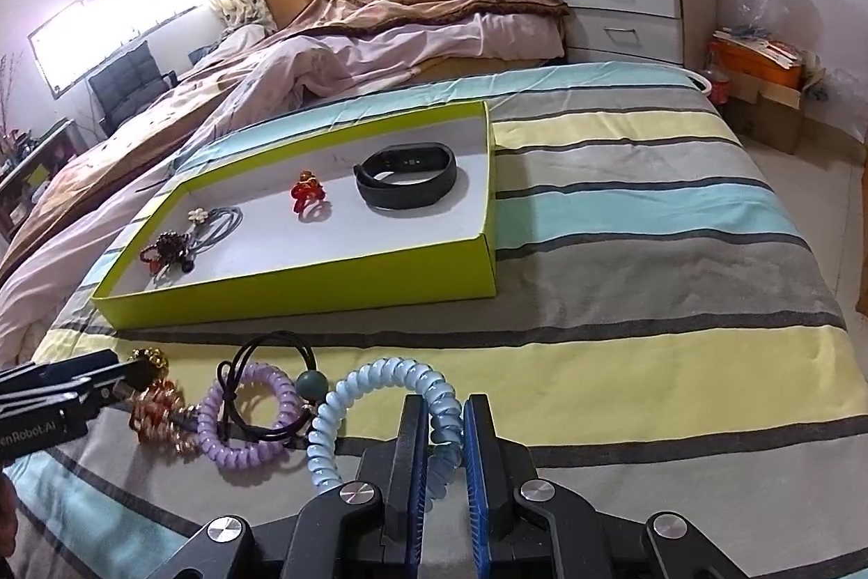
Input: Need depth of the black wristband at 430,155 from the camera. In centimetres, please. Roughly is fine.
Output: 27 centimetres
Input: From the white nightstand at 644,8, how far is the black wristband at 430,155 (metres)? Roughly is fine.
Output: 1.06 metres
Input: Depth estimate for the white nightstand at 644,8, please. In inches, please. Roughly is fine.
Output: 33 inches
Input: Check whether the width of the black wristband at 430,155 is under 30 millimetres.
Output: no
